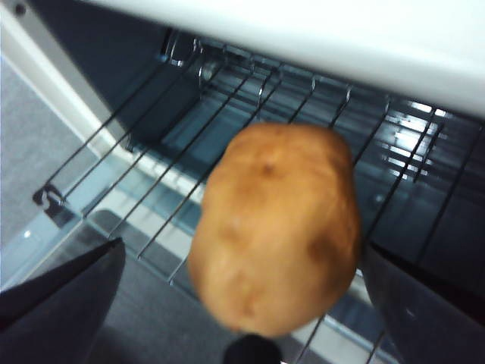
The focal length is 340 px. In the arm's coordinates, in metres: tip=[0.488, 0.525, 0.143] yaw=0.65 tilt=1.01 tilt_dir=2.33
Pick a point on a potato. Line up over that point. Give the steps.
Potato: at (276, 228)
Spot straight below the gripper: (248, 246)
Error right in the picture ~ 0.013 m
Error up in the picture ~ -0.005 m (measured parallel to the ground, though from here the point appears above the landing spot)
Picture right, in the arm's axes = (cos(yaw), sin(yaw)) = (cos(0.65), sin(0.65)) = (0.796, 0.605)
Picture up, in the arm's axes = (-sin(yaw), cos(yaw)) = (-0.605, 0.796)
Move = error right * picture right + error up * picture up = 0.013 * (0.796, 0.605) + (-0.005) * (-0.605, 0.796) = (0.013, 0.004) m
Target = tip + move = (0.488, 0.525) + (0.013, 0.004) = (0.501, 0.529) m
Distance to move = sqrt(0.013**2 + 0.004**2) = 0.014 m
Already lined up (within 0.02 m)? 0.014 < 0.02, so yes
